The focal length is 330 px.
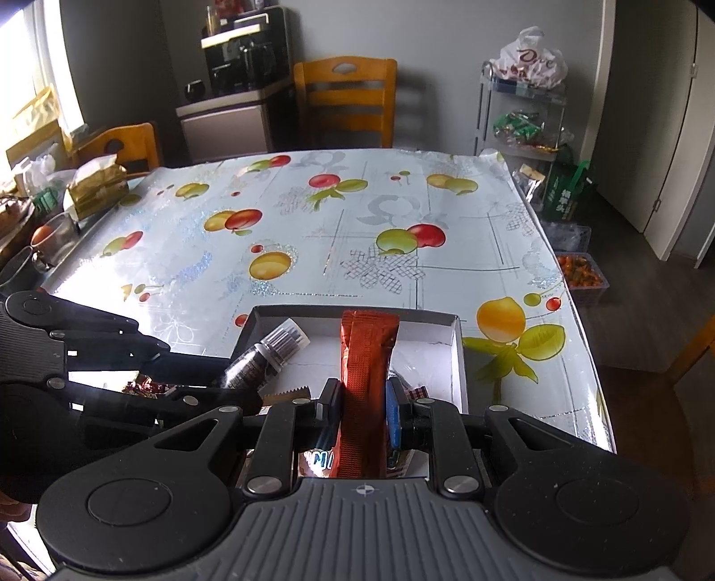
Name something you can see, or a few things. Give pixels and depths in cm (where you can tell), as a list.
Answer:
- fruit-print cloth [358,233]: 44.3 cm
- long red snack packet [364,358]: 15.6 cm
- tube [264,355]: 18.0 cm
- box [456,353]: 27.3 cm
- wire rack [523,116]

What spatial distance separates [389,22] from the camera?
99.2 centimetres

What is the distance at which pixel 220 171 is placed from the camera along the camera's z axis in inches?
25.18

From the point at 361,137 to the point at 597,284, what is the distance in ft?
4.046

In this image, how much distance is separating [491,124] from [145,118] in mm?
1536

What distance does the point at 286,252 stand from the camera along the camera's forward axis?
425 millimetres

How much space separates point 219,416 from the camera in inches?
3.23

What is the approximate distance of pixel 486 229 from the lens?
0.434m

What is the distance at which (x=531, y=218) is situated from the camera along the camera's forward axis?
40.7 cm

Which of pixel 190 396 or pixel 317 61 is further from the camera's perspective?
pixel 317 61

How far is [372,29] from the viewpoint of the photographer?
3.376 feet

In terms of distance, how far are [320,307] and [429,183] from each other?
1.129 feet

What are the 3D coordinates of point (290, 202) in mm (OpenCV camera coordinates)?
(-120, -170, 513)

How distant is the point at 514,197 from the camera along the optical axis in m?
0.460

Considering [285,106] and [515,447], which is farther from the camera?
[285,106]

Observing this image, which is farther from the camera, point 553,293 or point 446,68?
point 446,68

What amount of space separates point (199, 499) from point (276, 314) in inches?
10.72

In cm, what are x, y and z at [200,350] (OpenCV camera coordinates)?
(-17.5, 4.6, 32.4)
